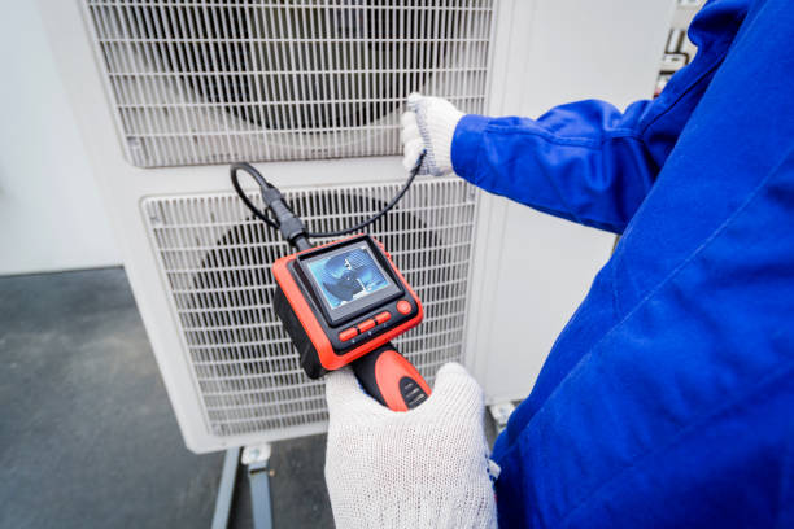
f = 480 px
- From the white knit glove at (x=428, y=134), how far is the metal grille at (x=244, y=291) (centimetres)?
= 37.3
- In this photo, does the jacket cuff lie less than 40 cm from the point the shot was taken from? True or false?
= False.
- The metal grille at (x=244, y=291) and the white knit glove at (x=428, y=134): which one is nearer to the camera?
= white knit glove
